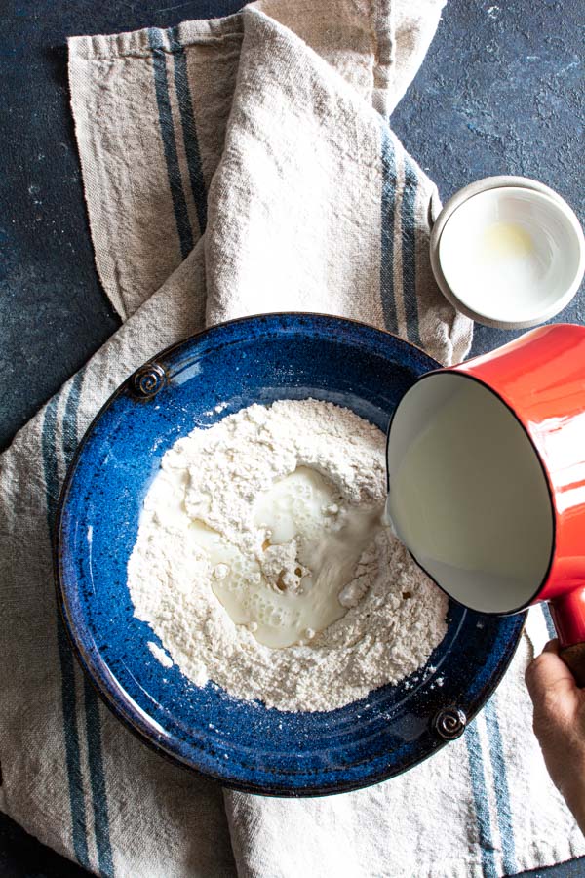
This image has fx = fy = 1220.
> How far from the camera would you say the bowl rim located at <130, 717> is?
The bowl rim located at <130, 717> sits about 0.773 m away.
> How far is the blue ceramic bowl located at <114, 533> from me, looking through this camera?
0.802 m or so.
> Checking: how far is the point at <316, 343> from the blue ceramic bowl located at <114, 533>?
Somewhere around 0.184 m.
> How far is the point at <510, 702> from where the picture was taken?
0.873 m from the camera.
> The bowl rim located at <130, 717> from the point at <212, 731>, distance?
0.054 m
